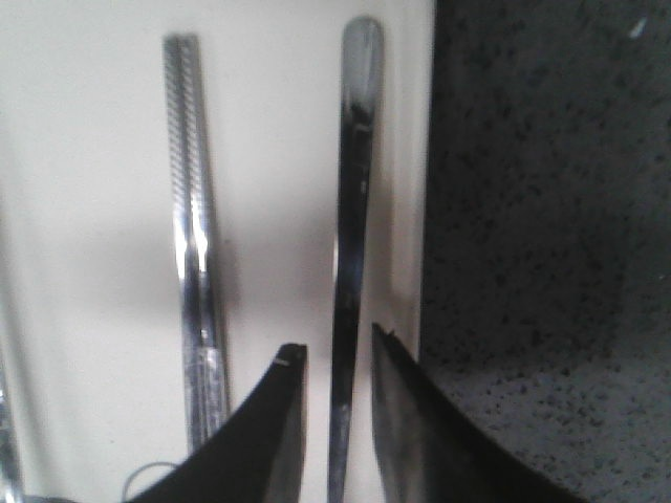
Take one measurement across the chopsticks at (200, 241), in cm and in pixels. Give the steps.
Physical size ≈ 1.1 cm
Endpoints: (174, 243), (216, 241)
Size in pixels = sqrt((216 - 174)^2 + (243 - 241)^2) = 42 px
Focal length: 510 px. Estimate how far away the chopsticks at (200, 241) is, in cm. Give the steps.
Depth = focal length * physical size / size in pixels = 510 * 1.1 / 42 = 13.4 cm
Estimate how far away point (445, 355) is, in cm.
14.5
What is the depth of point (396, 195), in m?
0.13
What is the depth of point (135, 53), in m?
0.12
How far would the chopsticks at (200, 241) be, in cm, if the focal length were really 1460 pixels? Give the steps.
Depth = focal length * physical size / size in pixels = 1460 * 1.1 / 42 = 38.2 cm
